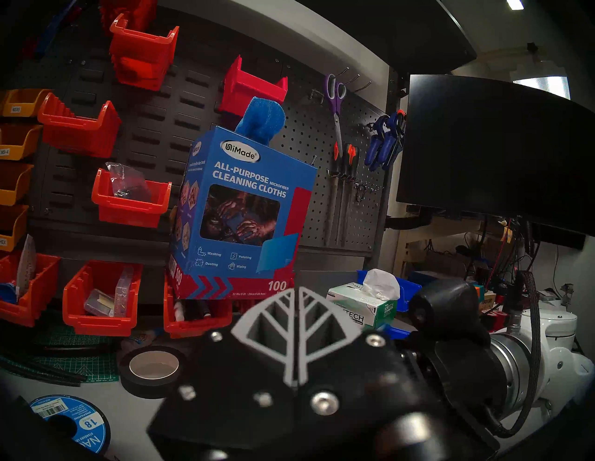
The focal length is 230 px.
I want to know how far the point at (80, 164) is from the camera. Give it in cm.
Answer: The depth is 35.5 cm.
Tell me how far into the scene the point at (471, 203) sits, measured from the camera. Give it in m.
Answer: Looks like 0.504 m.
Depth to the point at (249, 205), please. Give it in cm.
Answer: Its depth is about 32.4 cm.
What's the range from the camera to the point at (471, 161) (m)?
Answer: I'd estimate 0.495 m.
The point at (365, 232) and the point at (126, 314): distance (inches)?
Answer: Roughly 27.7 in in a straight line.
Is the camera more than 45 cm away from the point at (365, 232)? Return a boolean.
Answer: true
